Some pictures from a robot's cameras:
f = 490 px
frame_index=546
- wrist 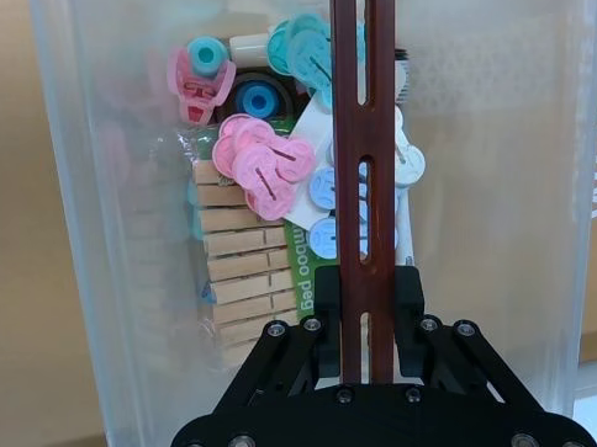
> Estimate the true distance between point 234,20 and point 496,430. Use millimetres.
273 millimetres
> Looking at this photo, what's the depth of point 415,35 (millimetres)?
305 millimetres
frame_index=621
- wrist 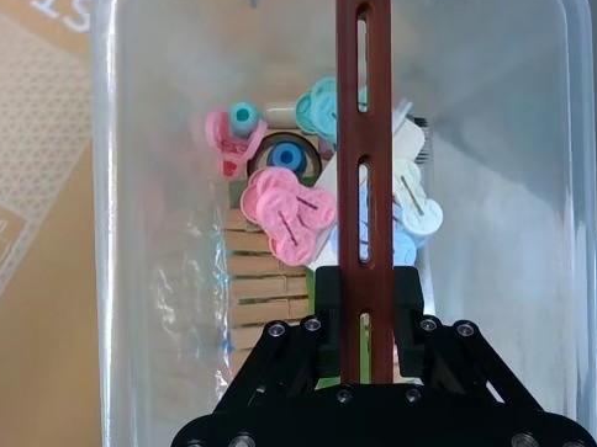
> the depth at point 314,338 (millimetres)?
150 millimetres
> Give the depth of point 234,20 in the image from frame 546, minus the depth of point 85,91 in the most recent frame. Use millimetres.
-169 millimetres
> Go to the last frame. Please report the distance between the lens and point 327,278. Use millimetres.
165 millimetres
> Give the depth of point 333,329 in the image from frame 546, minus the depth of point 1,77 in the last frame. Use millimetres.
-312 millimetres
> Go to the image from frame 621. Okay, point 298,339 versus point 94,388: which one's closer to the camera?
Point 298,339
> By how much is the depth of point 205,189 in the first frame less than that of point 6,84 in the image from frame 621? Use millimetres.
177 millimetres
